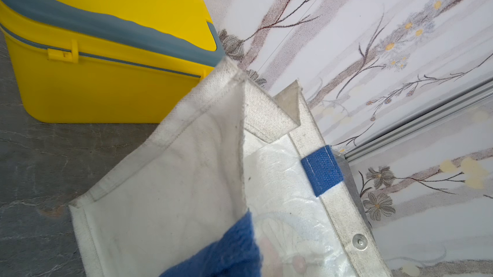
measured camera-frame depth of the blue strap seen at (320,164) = 0.207 m
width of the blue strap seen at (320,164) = 0.035 m
